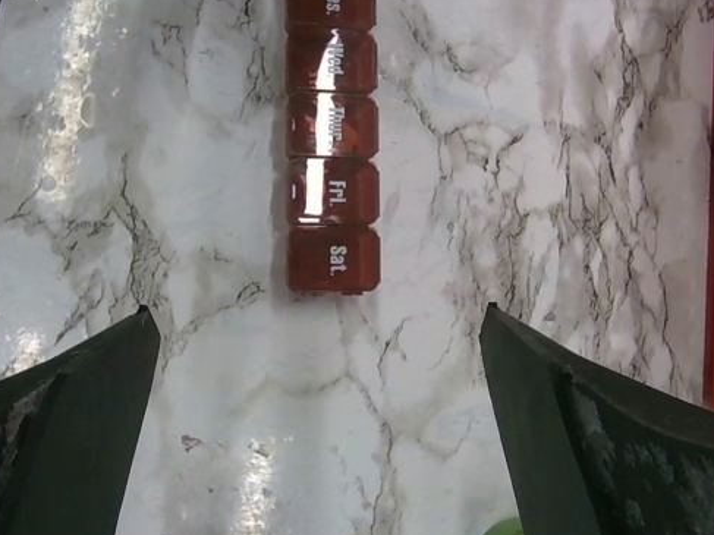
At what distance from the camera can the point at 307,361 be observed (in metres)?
0.262

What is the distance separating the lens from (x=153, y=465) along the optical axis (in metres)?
0.243

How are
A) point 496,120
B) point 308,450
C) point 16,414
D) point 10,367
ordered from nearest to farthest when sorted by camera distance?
1. point 16,414
2. point 10,367
3. point 308,450
4. point 496,120

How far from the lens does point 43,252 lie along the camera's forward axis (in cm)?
23.3

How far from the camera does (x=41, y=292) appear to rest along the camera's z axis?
0.233 metres

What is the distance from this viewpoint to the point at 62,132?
237 millimetres

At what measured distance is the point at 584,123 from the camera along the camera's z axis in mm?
305

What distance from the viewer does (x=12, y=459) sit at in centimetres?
8.5

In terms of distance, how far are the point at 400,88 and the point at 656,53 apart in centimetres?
15.4

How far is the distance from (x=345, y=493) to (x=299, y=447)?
3.0 cm

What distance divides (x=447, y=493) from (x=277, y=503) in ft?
0.267

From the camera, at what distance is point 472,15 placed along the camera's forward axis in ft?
0.950

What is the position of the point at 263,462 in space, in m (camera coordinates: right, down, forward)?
(-0.042, 0.086, 0.255)

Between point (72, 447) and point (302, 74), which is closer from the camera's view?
point (72, 447)

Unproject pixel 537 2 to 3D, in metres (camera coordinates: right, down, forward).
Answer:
(0.095, -0.139, 0.300)

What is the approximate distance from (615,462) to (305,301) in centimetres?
19.1

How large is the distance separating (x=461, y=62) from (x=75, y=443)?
250 mm

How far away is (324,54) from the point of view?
0.244 meters

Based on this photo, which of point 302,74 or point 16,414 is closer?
point 16,414

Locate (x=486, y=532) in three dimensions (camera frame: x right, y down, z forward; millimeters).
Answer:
(62, 128, 282)

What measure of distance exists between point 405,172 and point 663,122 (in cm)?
15.5

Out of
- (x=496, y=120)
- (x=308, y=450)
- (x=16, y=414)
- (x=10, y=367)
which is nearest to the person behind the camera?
(x=16, y=414)

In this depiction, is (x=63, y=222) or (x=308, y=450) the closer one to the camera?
(x=63, y=222)
